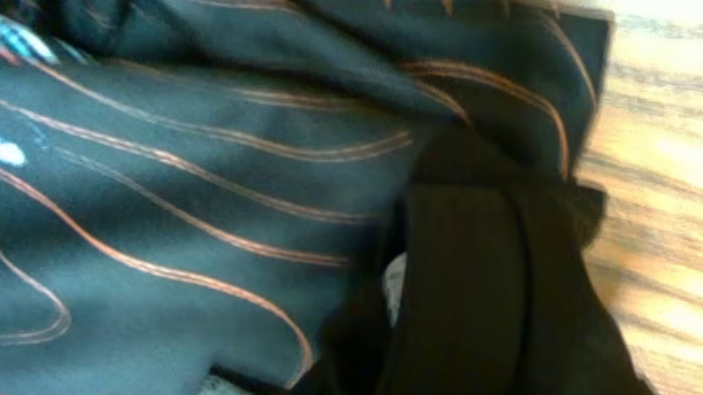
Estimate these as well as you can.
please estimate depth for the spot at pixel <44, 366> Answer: approx. 15.1 cm
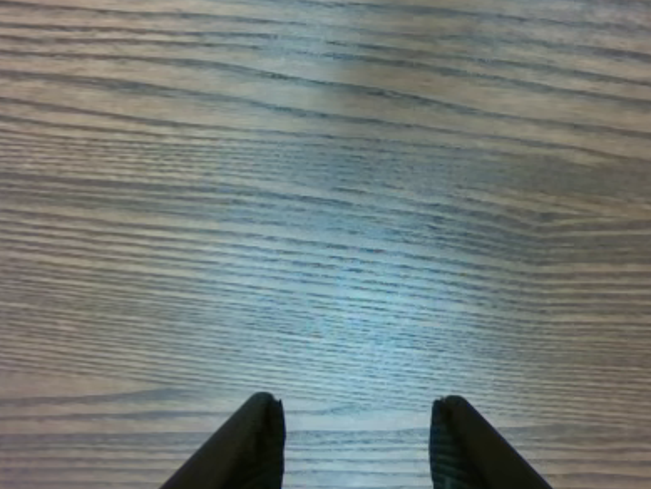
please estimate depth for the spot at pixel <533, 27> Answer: approx. 14.7 cm
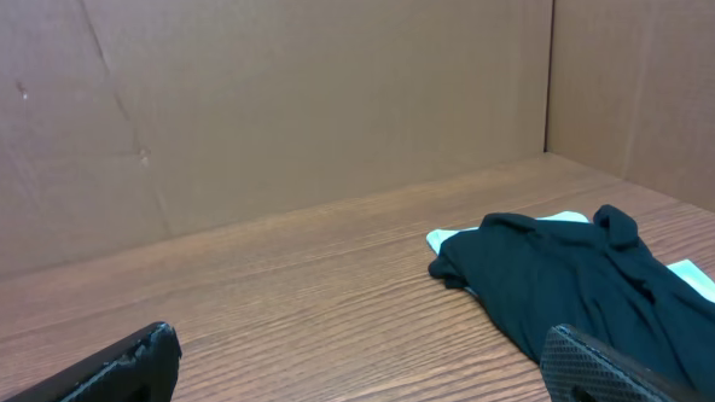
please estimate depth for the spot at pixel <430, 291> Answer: approx. 40.7 cm
